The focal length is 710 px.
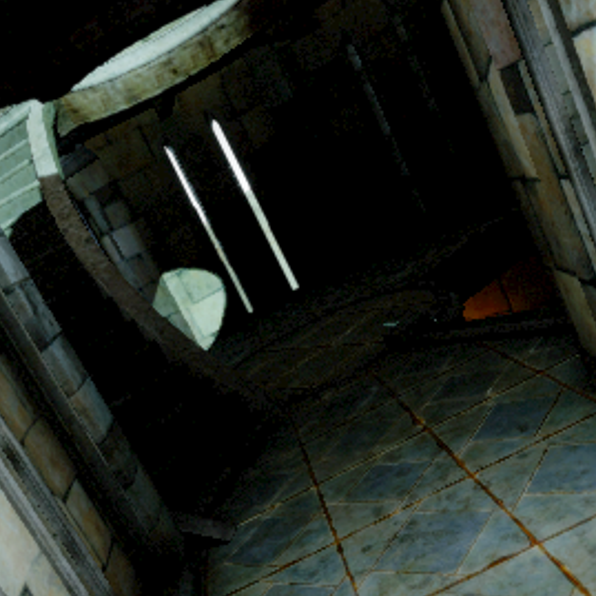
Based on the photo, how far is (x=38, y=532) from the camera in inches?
129

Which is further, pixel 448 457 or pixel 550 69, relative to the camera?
pixel 448 457

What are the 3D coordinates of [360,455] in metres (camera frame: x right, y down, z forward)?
(0.47, 1.25, 5.46)

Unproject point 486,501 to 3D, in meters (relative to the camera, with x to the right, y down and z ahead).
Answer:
(1.08, 1.20, 4.06)

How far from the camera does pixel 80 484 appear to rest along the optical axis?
4229 mm

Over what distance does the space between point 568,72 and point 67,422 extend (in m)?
3.38

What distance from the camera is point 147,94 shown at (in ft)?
32.8

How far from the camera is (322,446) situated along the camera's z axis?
5974 millimetres

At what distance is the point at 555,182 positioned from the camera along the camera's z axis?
407 cm

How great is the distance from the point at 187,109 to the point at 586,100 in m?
10.3

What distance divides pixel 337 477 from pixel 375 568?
1.37 meters

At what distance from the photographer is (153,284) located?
512 inches

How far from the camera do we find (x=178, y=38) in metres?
9.97

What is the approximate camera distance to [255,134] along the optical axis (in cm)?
1294

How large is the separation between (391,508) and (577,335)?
5.71 ft

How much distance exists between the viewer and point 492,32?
3.97 meters

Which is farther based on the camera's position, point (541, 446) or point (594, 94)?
point (541, 446)

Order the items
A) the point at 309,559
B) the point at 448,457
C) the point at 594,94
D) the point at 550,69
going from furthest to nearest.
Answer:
the point at 448,457 > the point at 309,559 > the point at 550,69 > the point at 594,94

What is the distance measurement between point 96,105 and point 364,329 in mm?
4601

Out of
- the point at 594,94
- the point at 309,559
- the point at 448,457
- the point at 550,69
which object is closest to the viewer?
the point at 594,94

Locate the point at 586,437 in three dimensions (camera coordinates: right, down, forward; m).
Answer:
(1.70, 0.85, 4.25)

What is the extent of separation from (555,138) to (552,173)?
33 centimetres

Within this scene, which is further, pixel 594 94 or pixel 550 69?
pixel 550 69
